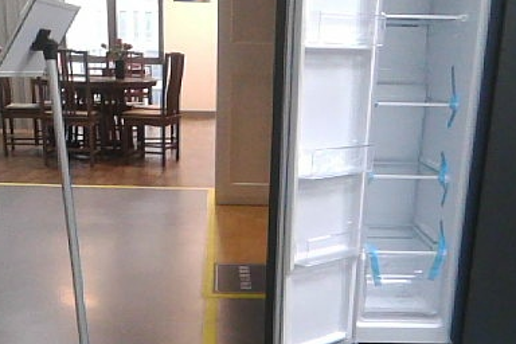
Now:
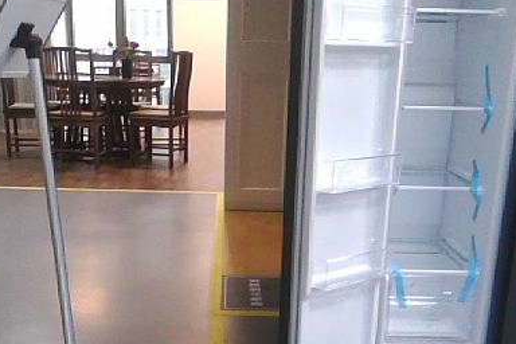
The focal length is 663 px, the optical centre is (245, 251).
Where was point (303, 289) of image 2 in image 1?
[286, 265]
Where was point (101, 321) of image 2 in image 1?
[101, 304]
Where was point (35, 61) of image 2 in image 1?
[52, 64]
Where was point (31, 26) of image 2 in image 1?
[48, 31]
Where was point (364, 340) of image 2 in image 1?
[343, 313]
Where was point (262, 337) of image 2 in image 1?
[251, 317]
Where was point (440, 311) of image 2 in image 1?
[411, 288]
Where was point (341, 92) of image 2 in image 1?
[320, 89]
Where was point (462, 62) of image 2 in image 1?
[432, 63]
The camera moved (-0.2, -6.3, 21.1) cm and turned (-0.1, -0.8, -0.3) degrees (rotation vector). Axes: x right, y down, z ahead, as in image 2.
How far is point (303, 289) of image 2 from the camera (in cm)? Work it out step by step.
Same point in image 1: (286, 265)
Lens distortion: small
Corrected for the turn = (286, 265) rotated by (0.1, 0.8, 0.3) degrees = (295, 264)
Parallax in y = 264 - 289 = -25 px
Pixels from centre = 264 - 251 = 13 px
Depth = (focal length × move down - pixels from centre × move ahead) / parallax = (663 × (-6.3) - 13 × 21.1) / (-25) = (-4176.9 - 274.3) / (-25) = -4451.2 / (-25) = 178.0 cm
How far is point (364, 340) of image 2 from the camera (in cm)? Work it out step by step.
Same point in image 1: (343, 313)
Lens distortion: small
Corrected for the turn = (343, 313) rotated by (0.1, 0.8, 0.3) degrees = (352, 313)
Parallax in y = 313 - 340 = -27 px
Pixels from centre = 313 - 251 = 62 px
Depth = (focal length × move down - pixels from centre × move ahead) / parallax = (663 × (-6.3) - 62 × 21.1) / (-27) = (-4176.9 - 1308.2) / (-27) = -5485.1 / (-27) = 203.2 cm
